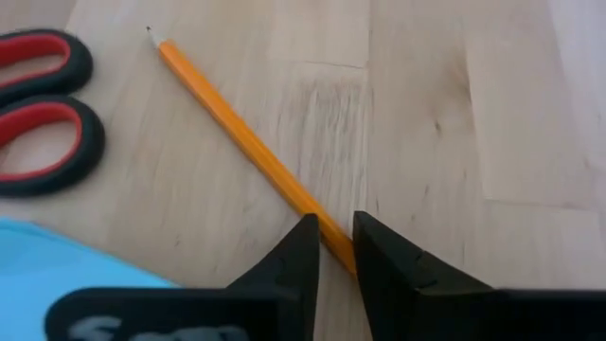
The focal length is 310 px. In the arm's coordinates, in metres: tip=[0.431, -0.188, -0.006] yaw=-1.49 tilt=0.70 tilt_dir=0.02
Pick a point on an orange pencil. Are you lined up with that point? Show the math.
Orange pencil: pixel (227, 123)
Spot straight below the gripper: (333, 224)
Gap right in the image: about -0.039 m
Gap up in the image: about 0.035 m
Image right, in the arm's axes = (cos(yaw), sin(yaw)) = (cos(-1.49), sin(-1.49)) = (0.081, -0.997)
Image up, in the arm's axes = (-sin(yaw), cos(yaw)) = (0.997, 0.081)
Move = gap right * image right + gap up * image up = -0.039 * (0.081, -0.997) + 0.035 * (0.997, 0.081) = (0.032, 0.042) m
Goal = tip + move = (0.431, -0.188) + (0.032, 0.042) = (0.463, -0.146) m
Length of the move = sqrt(0.032^2 + 0.042^2) = 0.053 m
Lined up (within 0.02 m)? 0.053 >= 0.02, so no
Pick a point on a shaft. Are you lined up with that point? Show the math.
Shaft: pixel (296, 192)
Spot straight below the gripper: (333, 224)
Gap right in the image: about -0.013 m
Gap up in the image: about 0.010 m
Image right, in the arm's axes = (cos(yaw), sin(yaw)) = (cos(-1.49), sin(-1.49)) = (0.081, -0.997)
Image up, in the arm's axes = (-sin(yaw), cos(yaw)) = (0.997, 0.081)
Move = gap right * image right + gap up * image up = -0.013 * (0.081, -0.997) + 0.010 * (0.997, 0.081) = (0.009, 0.014) m
Goal = tip + move = (0.431, -0.188) + (0.009, 0.014) = (0.440, -0.174) m
Length of the move = sqrt(0.009^2 + 0.014^2) = 0.017 m
Lined up (within 0.02 m)? 0.017 < 0.02, so yes
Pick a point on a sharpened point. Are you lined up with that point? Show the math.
Sharpened point: pixel (151, 34)
Spot straight below the gripper: (333, 224)
Gap right in the image: about -0.073 m
Gap up in the image: about 0.074 m
Image right, in the arm's axes = (cos(yaw), sin(yaw)) = (cos(-1.49), sin(-1.49)) = (0.081, -0.997)
Image up, in the arm's axes = (-sin(yaw), cos(yaw)) = (0.997, 0.081)
Move = gap right * image right + gap up * image up = -0.073 * (0.081, -0.997) + 0.074 * (0.997, 0.081) = (0.068, 0.079) m
Goal = tip + move = (0.431, -0.188) + (0.068, 0.079) = (0.499, -0.109) m
Length of the move = sqrt(0.068^2 + 0.079^2) = 0.104 m
Lined up (within 0.02 m)? 0.104 >= 0.02, so no
